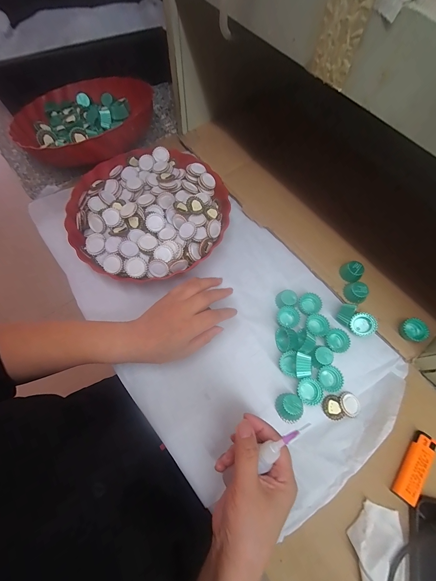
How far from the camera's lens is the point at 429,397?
33.2 centimetres

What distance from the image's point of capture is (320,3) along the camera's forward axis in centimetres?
20.5

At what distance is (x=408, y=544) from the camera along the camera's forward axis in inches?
10.42

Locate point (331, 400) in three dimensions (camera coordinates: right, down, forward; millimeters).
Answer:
(147, 142, 315)

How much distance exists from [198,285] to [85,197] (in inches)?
9.56

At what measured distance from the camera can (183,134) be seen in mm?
502

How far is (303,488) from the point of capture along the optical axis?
27.7 cm

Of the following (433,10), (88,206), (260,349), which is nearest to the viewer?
(433,10)

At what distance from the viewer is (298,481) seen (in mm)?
281

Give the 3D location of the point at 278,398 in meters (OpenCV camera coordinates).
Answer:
(0.079, 0.141, 0.318)

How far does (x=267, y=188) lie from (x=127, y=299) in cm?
33.1

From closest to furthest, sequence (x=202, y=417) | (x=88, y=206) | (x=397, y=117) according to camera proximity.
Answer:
(x=397, y=117), (x=202, y=417), (x=88, y=206)

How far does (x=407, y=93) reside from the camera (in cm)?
19.3

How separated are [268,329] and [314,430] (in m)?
0.137

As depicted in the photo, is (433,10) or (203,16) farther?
(203,16)

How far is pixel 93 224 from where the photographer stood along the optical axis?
1.222 ft

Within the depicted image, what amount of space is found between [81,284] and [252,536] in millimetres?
370

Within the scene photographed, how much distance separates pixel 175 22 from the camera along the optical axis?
0.339m

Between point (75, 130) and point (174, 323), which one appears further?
point (75, 130)

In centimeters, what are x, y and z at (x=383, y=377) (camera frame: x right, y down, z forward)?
(22.2, 11.7, 32.9)

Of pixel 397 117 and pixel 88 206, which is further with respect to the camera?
pixel 88 206

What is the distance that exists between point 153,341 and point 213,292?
0.093m

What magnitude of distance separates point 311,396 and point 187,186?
35.8cm
